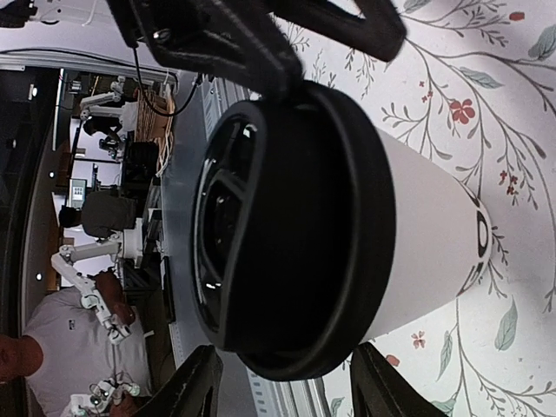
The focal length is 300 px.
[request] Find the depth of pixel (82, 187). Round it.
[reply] 308 cm
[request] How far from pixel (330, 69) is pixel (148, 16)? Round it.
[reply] 17 cm
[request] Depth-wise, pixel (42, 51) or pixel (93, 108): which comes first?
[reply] pixel (42, 51)
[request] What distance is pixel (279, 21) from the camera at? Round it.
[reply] 30 cm
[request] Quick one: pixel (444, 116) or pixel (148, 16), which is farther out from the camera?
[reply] pixel (444, 116)
